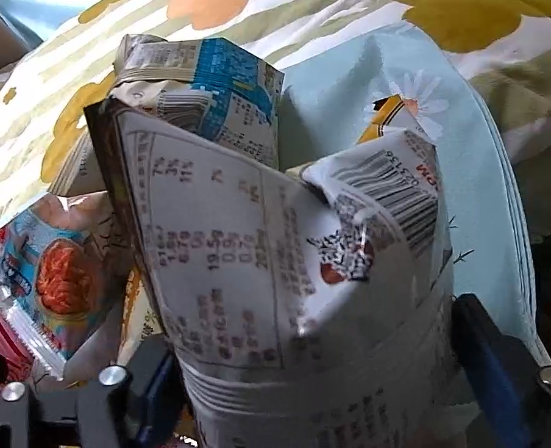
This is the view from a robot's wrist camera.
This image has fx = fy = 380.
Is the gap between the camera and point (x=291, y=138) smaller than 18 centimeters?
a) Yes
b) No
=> b
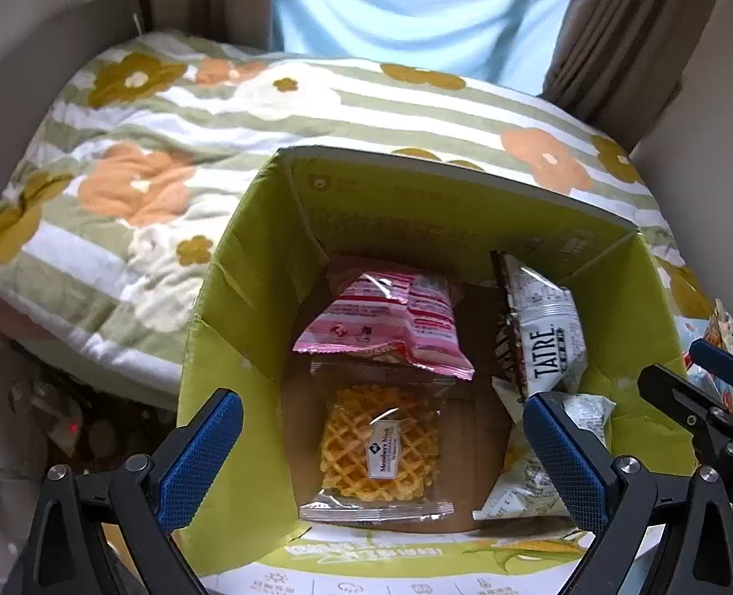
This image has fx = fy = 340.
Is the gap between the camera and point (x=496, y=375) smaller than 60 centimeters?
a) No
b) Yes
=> b
